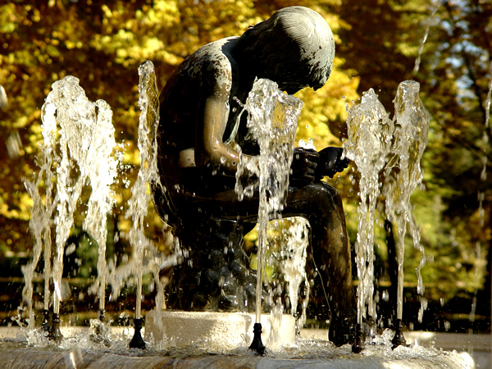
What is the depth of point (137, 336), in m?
5.199
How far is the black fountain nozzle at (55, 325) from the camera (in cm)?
645.7
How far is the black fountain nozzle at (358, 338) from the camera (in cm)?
515.2
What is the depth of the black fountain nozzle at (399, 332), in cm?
566.4
